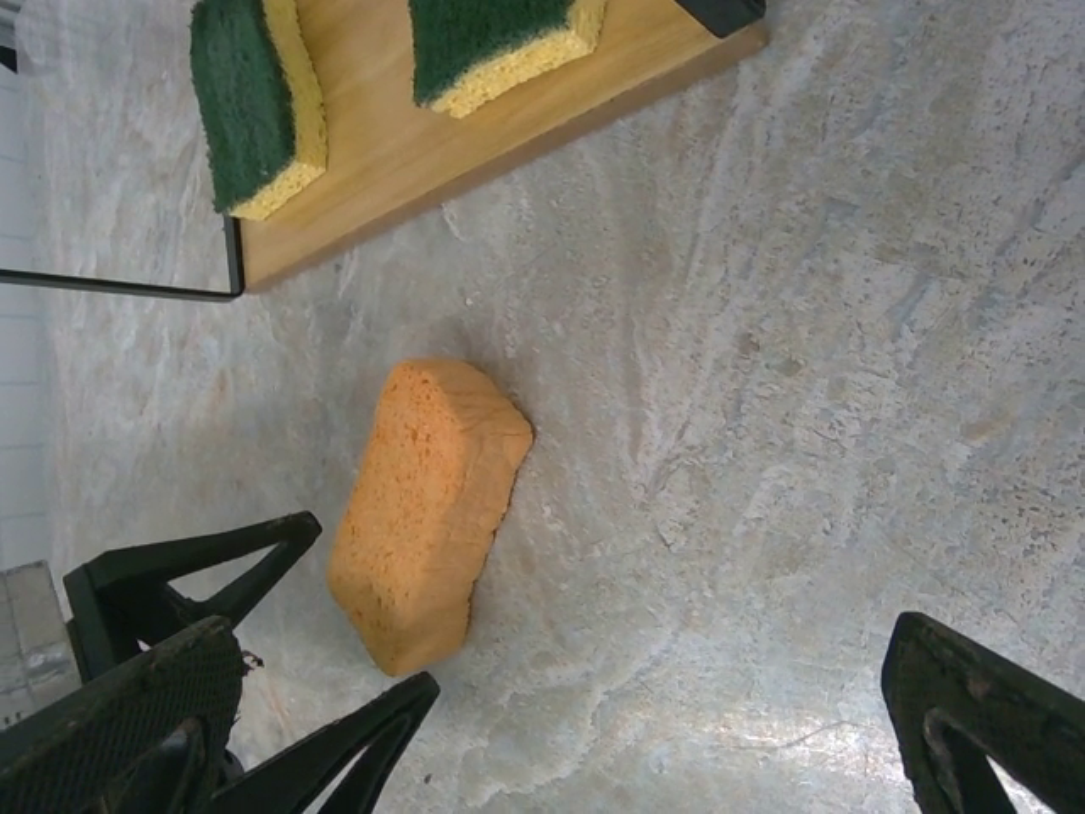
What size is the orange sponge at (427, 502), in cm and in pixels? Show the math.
True size ≈ 11.6 cm
Opposite edges: (374, 658), (473, 369)
Size in the image = √((473 - 374)² + (658 - 369)²) = 305 px
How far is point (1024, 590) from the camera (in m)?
0.15
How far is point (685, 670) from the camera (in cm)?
20.1
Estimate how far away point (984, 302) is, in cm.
15.0
